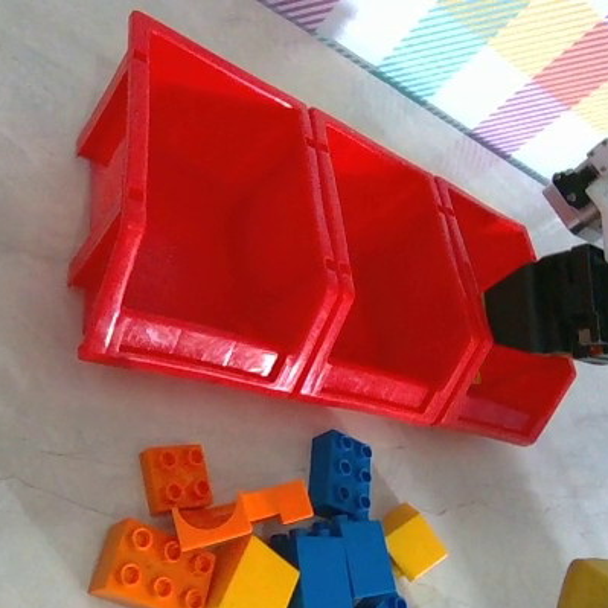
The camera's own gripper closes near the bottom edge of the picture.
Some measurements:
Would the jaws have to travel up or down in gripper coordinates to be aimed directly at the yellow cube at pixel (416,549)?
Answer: down
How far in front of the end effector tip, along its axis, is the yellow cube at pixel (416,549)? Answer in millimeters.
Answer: 206
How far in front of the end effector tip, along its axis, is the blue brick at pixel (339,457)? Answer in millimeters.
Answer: 225
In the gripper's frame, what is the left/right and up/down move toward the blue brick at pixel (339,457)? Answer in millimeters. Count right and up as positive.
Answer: [50, -129]
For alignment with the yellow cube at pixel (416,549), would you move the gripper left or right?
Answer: right
